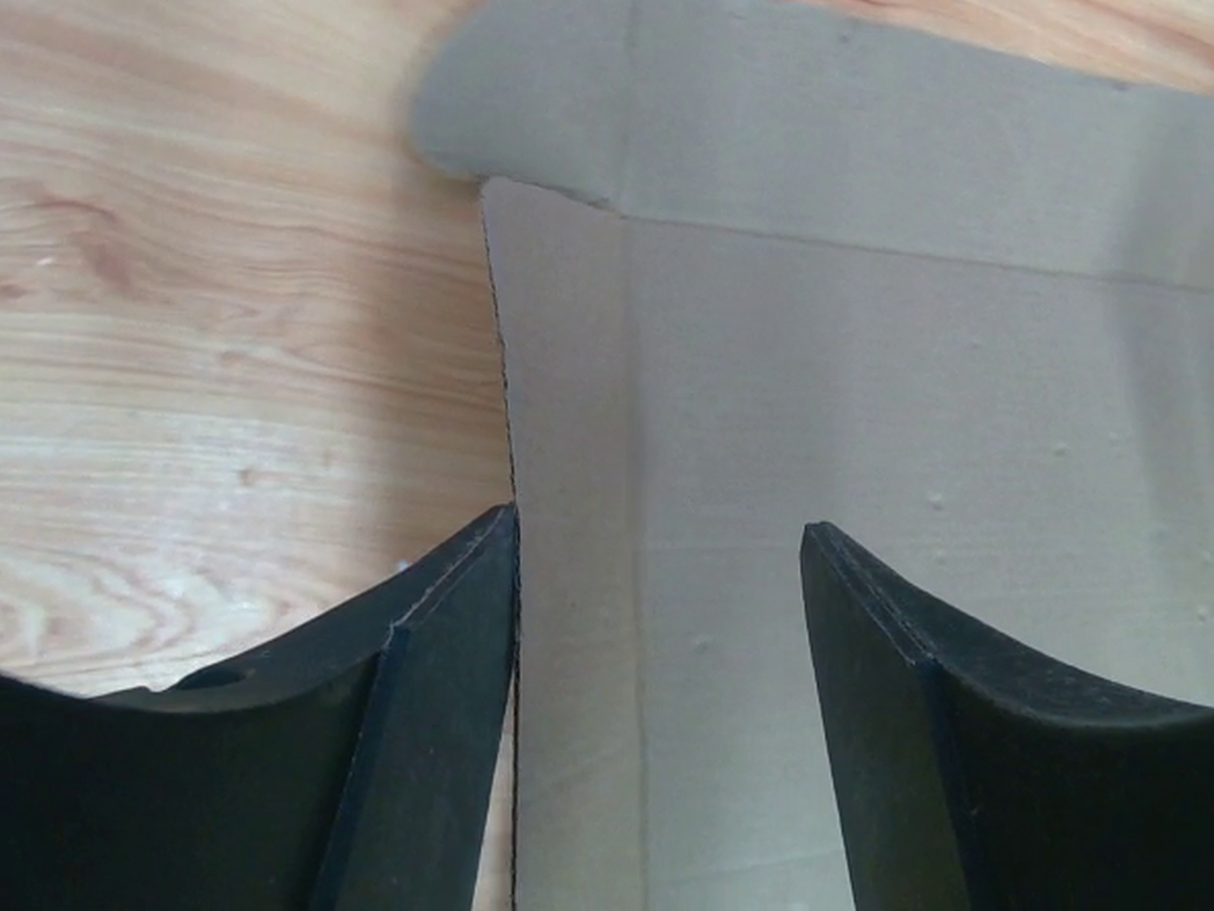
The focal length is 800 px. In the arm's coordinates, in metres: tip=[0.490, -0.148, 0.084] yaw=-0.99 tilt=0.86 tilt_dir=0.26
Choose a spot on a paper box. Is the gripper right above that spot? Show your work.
Paper box: pixel (932, 295)
Going straight down, the gripper lands at: (586, 481)
Offset right in the image ≈ 0.106 m
Offset up in the image ≈ 0.052 m
Image right, in the arm's axes = (cos(yaw), sin(yaw)) = (cos(-0.99), sin(-0.99)) = (0.549, -0.836)
Image up, in the arm's axes = (-sin(yaw), cos(yaw)) = (0.836, 0.549)
Move = offset right * image right + offset up * image up = 0.106 * (0.549, -0.836) + 0.052 * (0.836, 0.549) = (0.102, -0.060) m
Goal = tip + move = (0.490, -0.148) + (0.102, -0.060) = (0.592, -0.208) m
Length of the move = sqrt(0.102^2 + (-0.060)^2) = 0.118 m
Lined up (within 0.02 m)? 0.118 >= 0.02, so no
